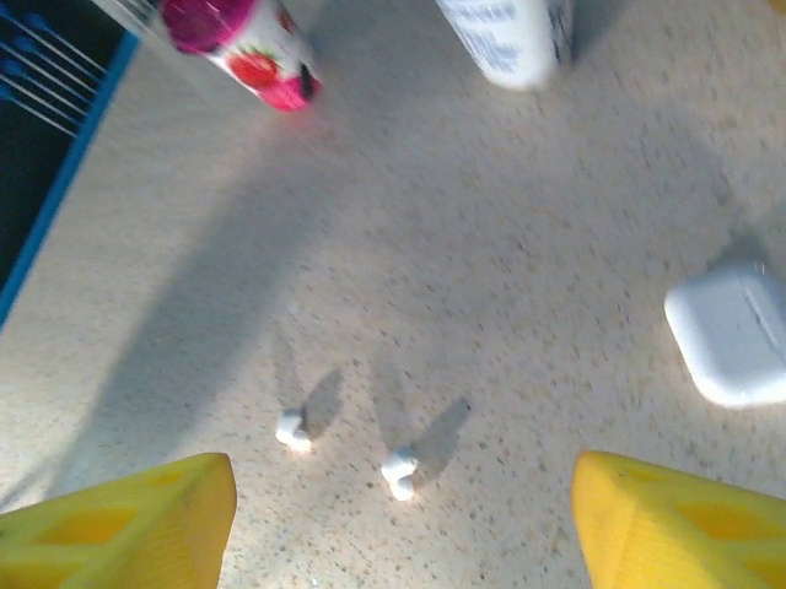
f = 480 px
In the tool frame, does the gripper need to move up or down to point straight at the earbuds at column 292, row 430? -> Down.
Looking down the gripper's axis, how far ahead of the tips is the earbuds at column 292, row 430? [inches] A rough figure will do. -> 6 in.
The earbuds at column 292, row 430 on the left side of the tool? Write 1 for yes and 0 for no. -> 1
